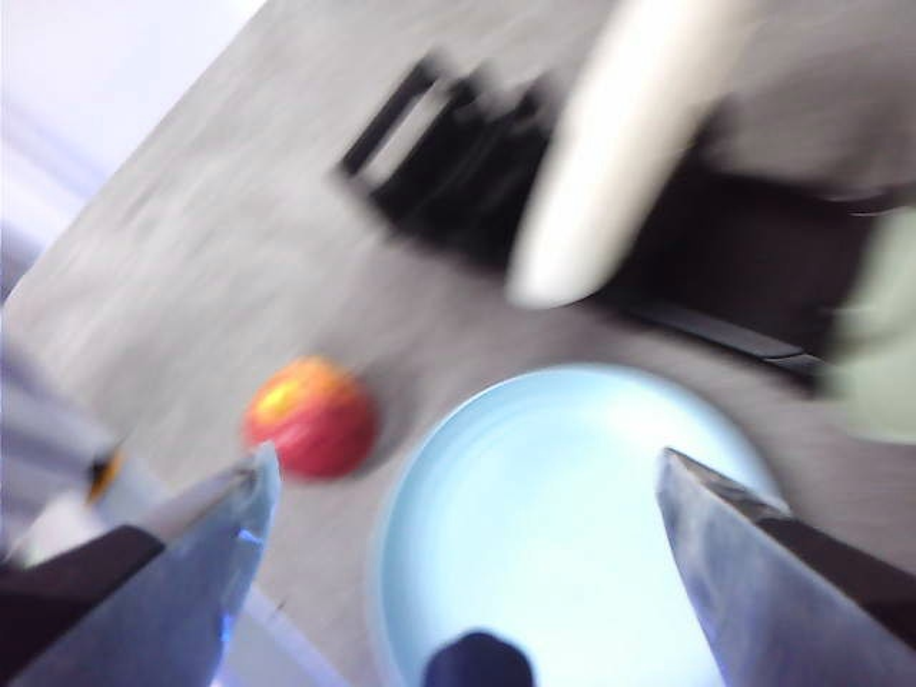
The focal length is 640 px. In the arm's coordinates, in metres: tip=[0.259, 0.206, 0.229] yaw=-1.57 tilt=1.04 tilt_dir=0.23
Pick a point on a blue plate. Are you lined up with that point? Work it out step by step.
Blue plate: pixel (557, 514)
Spot straight below the gripper: (633, 654)
Gap right in the picture: about -0.029 m
Gap up in the picture: about 0.069 m
Picture right, in the arm's axes = (cos(yaw), sin(yaw)) = (cos(-1.57), sin(-1.57)) = (0.001, -1.000)
Picture up, in the arm's axes = (-sin(yaw), cos(yaw)) = (1.000, 0.001)
Move = gap right * picture right + gap up * picture up = -0.029 * (0.001, -1.000) + 0.069 * (1.000, 0.001) = (0.069, 0.029) m
Goal = tip + move = (0.259, 0.206) + (0.069, 0.029) = (0.328, 0.235) m
Distance to move = sqrt(0.069^2 + 0.029^2) = 0.075 m
Lined up (within 0.02 m)? 0.075 >= 0.02, so no
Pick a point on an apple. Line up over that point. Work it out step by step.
Apple: pixel (311, 418)
Spot straight below the gripper: (633, 654)
Gap right in the picture: about -0.159 m
Gap up in the picture: about 0.125 m
Picture right, in the arm's axes = (cos(yaw), sin(yaw)) = (cos(-1.57), sin(-1.57)) = (0.001, -1.000)
Picture up, in the arm's axes = (-sin(yaw), cos(yaw)) = (1.000, 0.001)
Move = gap right * picture right + gap up * picture up = -0.159 * (0.001, -1.000) + 0.125 * (1.000, 0.001) = (0.125, 0.159) m
Goal = tip + move = (0.259, 0.206) + (0.125, 0.159) = (0.384, 0.365) m
Distance to move = sqrt(0.125^2 + 0.159^2) = 0.202 m
Already lined up (within 0.02 m)? 0.202 >= 0.02, so no
